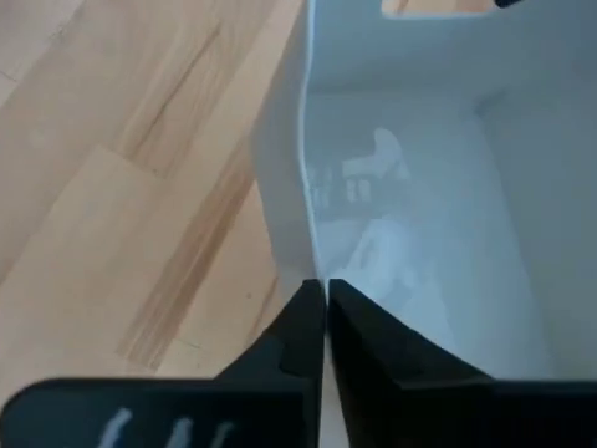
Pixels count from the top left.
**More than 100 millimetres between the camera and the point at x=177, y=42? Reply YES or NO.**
YES

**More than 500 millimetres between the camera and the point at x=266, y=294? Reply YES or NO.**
NO

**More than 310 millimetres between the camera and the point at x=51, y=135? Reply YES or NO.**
NO

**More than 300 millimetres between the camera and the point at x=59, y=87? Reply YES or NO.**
NO

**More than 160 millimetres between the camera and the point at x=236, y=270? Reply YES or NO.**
YES

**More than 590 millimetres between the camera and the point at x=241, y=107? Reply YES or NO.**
NO

